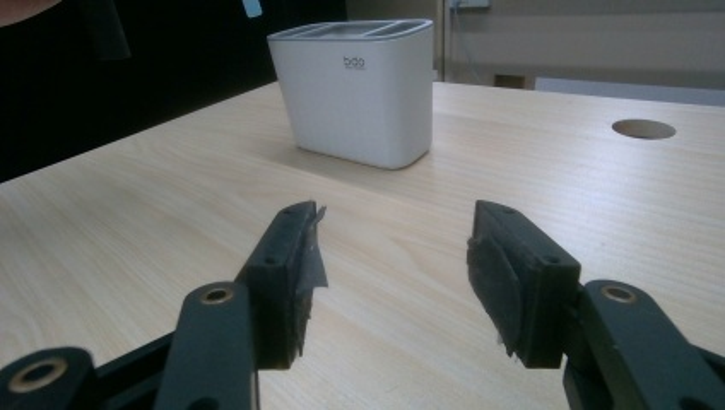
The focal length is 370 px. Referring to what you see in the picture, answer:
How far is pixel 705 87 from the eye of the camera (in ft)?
3.930

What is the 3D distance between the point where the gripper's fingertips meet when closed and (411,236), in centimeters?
14.1

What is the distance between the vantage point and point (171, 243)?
0.910 feet

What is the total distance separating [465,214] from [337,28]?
0.739ft

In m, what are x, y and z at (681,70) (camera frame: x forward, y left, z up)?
(1.213, -1.049, 0.440)

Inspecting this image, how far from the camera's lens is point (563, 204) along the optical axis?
26.0 centimetres

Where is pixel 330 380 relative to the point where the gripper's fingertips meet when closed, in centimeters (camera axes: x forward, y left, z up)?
(5.8, 2.3, -7.4)

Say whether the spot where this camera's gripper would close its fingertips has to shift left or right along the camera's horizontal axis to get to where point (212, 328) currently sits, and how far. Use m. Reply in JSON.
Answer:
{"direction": "left", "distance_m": 0.032}

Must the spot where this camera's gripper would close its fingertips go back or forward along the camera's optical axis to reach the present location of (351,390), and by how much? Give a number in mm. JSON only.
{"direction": "forward", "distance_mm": 53}

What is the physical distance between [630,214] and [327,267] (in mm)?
200

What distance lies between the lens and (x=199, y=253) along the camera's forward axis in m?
0.264

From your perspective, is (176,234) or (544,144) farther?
(544,144)

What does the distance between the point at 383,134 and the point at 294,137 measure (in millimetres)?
120

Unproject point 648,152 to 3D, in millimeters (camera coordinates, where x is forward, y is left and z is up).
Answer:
(305, -237, 43)

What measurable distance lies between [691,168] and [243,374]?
13.90 inches

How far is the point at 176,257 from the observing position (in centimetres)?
26.3

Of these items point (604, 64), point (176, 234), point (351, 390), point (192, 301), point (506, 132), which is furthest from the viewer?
point (604, 64)

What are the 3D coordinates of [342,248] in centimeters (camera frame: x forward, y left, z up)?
(24.9, 1.3, -2.9)

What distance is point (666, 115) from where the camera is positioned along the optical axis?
361mm

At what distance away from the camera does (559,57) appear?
1.417 meters

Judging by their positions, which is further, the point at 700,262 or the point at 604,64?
the point at 604,64

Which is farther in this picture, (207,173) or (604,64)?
(604,64)

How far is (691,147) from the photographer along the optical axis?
0.996 feet

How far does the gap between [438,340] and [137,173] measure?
0.362m

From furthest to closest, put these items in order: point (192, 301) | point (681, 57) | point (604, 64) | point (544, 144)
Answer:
point (604, 64) > point (681, 57) > point (544, 144) > point (192, 301)

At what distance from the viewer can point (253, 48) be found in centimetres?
111.2

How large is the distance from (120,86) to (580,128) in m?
0.932
